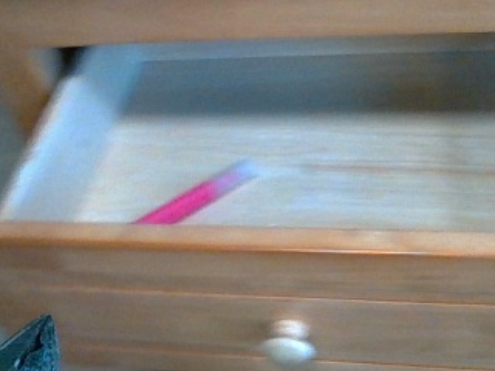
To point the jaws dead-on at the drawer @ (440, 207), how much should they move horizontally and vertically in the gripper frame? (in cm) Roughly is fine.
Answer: Right by 12cm and down by 14cm.
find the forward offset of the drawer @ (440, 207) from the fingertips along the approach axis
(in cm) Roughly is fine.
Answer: About 27cm.
